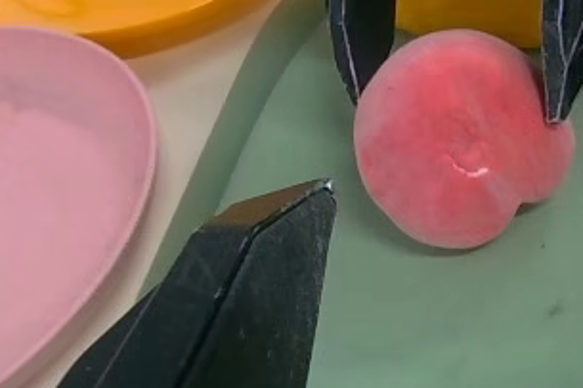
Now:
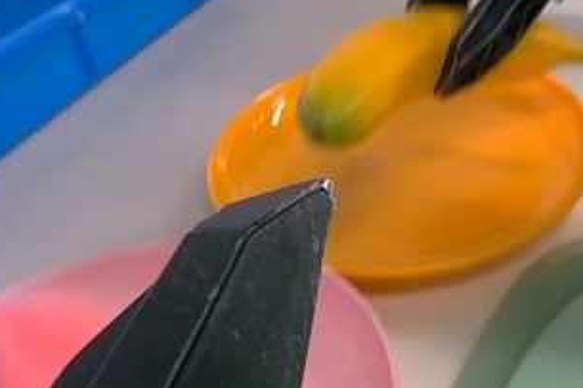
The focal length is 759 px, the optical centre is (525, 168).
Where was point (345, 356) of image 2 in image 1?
[105, 106]
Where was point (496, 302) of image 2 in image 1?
[253, 36]
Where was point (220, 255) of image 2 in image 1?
on the gripper
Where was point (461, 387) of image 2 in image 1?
[227, 110]
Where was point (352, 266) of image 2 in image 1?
[101, 24]
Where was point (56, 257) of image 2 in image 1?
out of view
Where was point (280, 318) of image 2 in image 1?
on the gripper
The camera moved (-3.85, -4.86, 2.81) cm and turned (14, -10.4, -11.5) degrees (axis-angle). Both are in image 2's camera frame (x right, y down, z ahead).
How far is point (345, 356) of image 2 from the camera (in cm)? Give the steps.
Same point in image 1: (105, 106)
Lens distortion: small
With the camera's turn undone = (105, 106) rotated by (-14, 10.4, 11.5) degrees = (271, 226)
Disparity in y = 226 - 356 = -130 px
Pixels from centre = 226 - 168 = 58 px
Depth = (focal length × move down - pixels from centre × move ahead) / disparity = (759 × (-4.86) - 58 × 2.81) / (-130) = (-3688.74 - 162.98) / (-130) = -3851.72 / (-130) = 29.6 cm
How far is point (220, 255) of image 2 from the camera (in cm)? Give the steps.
Same point in image 1: it moves with the camera, so can't triangulate
Estimated depth ≈ 7.3 cm
